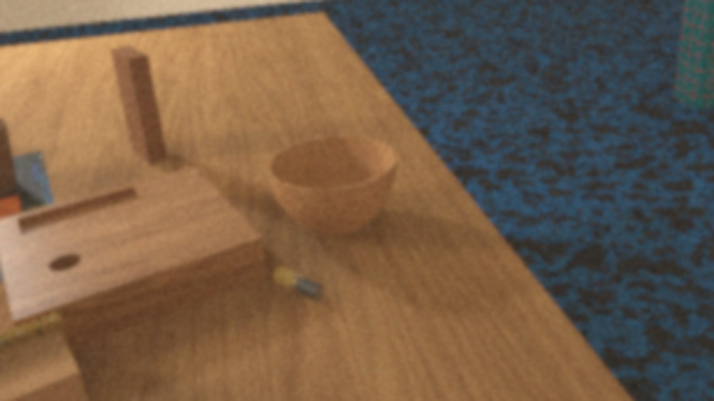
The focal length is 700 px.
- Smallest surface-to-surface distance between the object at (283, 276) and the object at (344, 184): 5.6 centimeters
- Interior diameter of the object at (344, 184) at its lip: 12.4 centimeters
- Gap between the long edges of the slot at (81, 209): 4.3 centimeters
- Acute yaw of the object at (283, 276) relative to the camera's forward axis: 46 degrees
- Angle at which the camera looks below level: 28 degrees
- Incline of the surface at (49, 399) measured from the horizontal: 89 degrees
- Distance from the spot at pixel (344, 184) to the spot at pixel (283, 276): 16.8 centimeters
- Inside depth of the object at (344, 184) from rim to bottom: 6.4 centimeters
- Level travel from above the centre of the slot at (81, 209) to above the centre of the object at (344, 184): 25.0 centimeters
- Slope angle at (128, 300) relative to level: 90 degrees
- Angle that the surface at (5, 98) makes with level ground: 0 degrees
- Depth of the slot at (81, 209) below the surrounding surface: 0.9 centimeters
